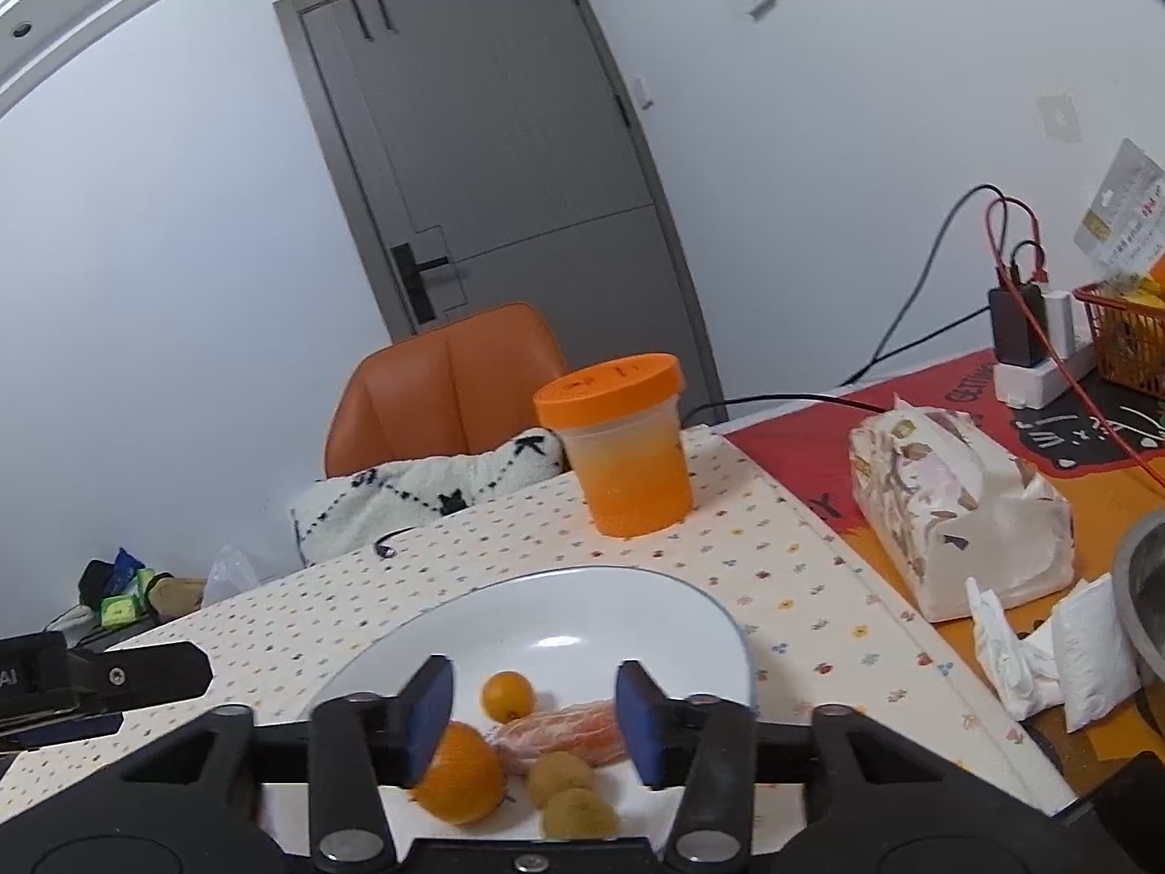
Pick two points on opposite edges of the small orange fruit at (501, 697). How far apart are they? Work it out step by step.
True span ≈ 2.3 cm
Opposite edges: (483, 704), (532, 688)
Apparent span = √((532 - 483)² + (704 - 688)²) = 52 px
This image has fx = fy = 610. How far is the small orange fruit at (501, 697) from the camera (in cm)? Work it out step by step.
Depth = focal length × true span / apparent span = 610 × 2.3 / 52 = 27.0 cm
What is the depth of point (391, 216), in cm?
150.9
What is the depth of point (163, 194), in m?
1.379
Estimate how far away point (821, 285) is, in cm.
101.9
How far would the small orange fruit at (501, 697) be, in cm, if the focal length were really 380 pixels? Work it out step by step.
Depth = focal length × true span / apparent span = 380 × 2.3 / 52 = 16.8 cm
